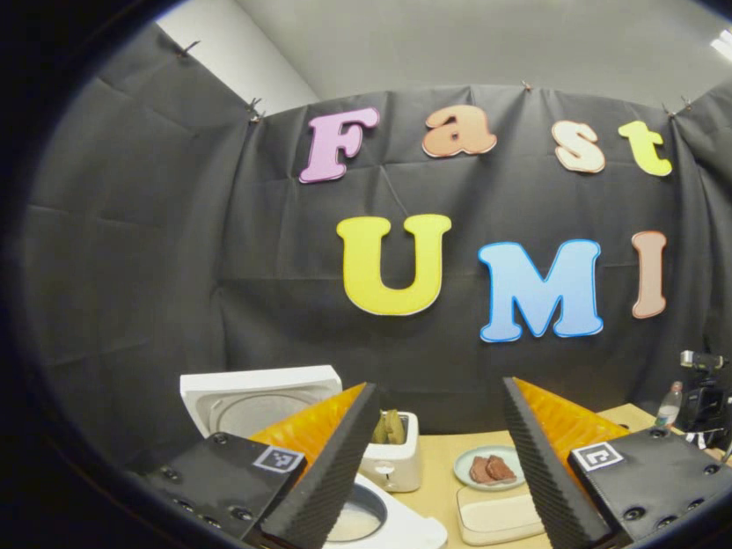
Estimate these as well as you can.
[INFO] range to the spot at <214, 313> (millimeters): 702
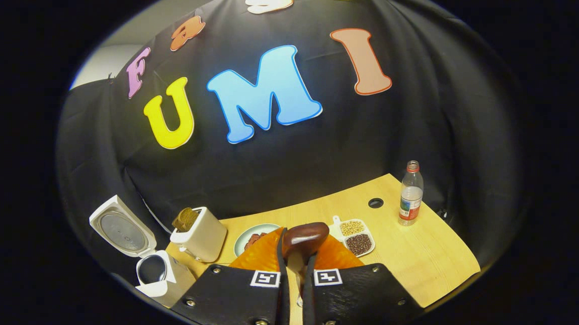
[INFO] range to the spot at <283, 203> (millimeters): 601
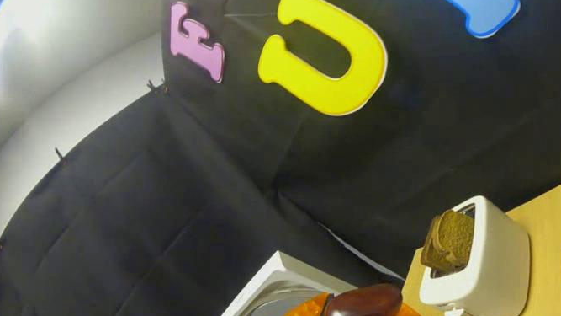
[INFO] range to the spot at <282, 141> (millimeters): 776
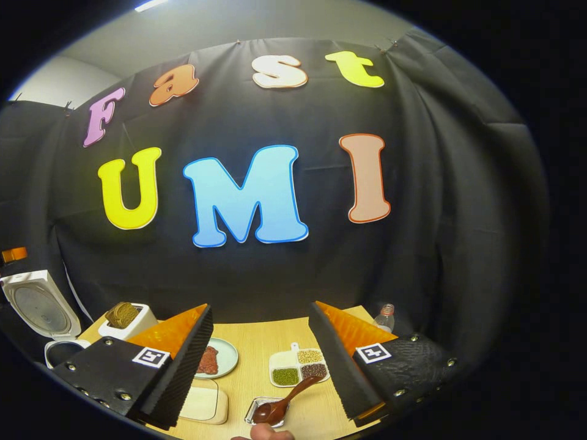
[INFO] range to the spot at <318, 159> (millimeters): 523
